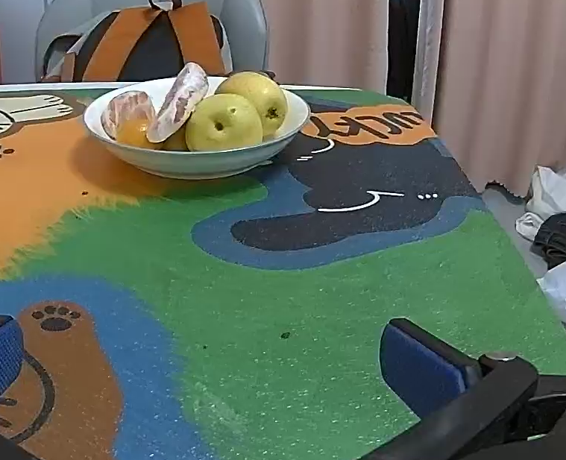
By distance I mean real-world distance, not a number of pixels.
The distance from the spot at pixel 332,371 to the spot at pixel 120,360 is 10.7 cm.
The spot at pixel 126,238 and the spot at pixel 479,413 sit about 32.3 cm from each other.
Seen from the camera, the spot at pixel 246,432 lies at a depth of 23.8 cm.
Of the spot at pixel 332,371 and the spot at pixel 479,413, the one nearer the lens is the spot at pixel 479,413.
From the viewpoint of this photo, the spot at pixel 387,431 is 24.2 cm away.
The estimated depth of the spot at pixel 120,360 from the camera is 26.9 cm.
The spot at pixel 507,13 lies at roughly 164.4 cm from the camera.
